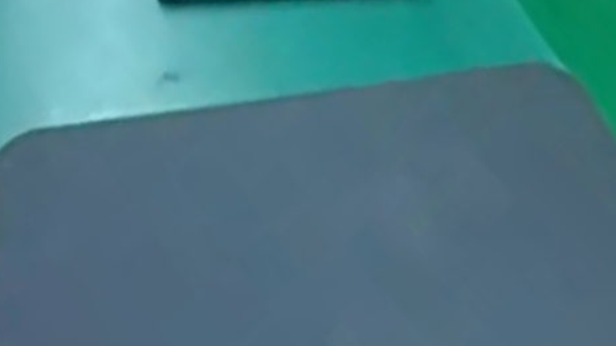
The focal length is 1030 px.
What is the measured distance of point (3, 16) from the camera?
632mm

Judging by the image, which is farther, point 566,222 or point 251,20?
point 251,20

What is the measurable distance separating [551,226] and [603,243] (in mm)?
23

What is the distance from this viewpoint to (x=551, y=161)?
20.51 inches

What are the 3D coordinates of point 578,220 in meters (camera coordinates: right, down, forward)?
(0.123, 0.022, 0.484)

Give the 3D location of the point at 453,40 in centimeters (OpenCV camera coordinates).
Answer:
(9.0, -8.3, 64.9)

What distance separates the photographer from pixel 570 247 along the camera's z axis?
472 millimetres

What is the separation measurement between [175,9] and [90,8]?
5.4 centimetres

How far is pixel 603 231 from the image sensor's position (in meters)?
0.480

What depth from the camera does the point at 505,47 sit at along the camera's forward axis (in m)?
0.639

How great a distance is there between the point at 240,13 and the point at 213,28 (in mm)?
19

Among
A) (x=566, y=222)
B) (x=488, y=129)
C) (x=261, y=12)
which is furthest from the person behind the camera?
(x=261, y=12)

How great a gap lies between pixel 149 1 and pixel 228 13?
53mm

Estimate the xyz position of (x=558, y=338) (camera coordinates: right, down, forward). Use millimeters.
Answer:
(102, 67, 432)

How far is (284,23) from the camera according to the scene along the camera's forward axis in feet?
2.114

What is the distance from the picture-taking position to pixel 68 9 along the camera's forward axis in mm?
635

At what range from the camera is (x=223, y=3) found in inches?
25.42

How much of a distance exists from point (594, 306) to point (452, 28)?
0.255 metres

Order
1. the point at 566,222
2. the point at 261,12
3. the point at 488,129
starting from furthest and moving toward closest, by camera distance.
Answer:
1. the point at 261,12
2. the point at 488,129
3. the point at 566,222

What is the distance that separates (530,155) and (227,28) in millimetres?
218

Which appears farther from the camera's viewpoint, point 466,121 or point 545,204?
point 466,121

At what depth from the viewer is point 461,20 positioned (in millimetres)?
650

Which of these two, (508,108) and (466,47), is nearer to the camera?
(508,108)
